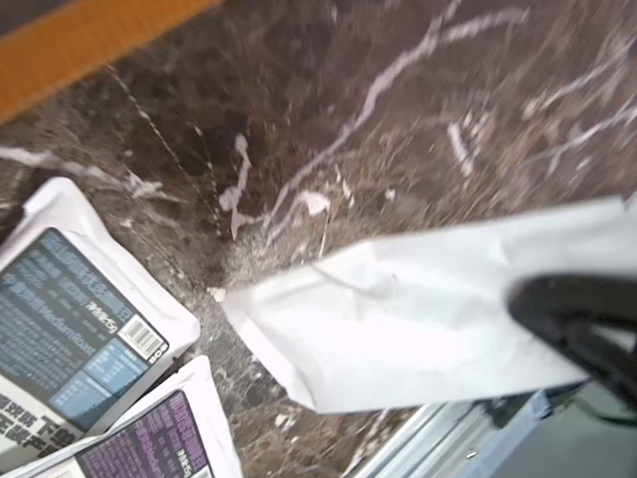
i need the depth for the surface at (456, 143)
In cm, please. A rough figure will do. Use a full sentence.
The distance from the camera to the surface at (456, 143) is 30 cm.
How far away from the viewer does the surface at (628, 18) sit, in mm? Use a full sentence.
The z-distance from the camera to the surface at (628, 18) is 380 mm.
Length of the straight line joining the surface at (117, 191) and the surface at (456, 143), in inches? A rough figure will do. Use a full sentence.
The estimated distance from the surface at (456, 143) to the surface at (117, 191) is 8 in.
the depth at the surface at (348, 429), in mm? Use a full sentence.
The estimated depth of the surface at (348, 429) from the camera is 299 mm.
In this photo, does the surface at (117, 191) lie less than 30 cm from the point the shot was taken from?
Yes.
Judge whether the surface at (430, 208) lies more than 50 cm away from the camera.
No.
